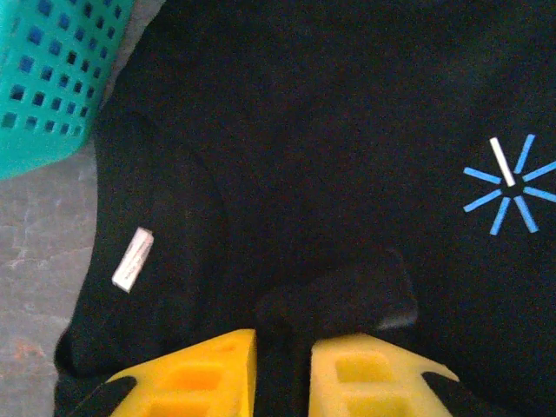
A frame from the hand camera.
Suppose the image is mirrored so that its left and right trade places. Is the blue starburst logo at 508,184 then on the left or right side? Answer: left
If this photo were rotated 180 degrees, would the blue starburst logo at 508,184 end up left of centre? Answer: yes
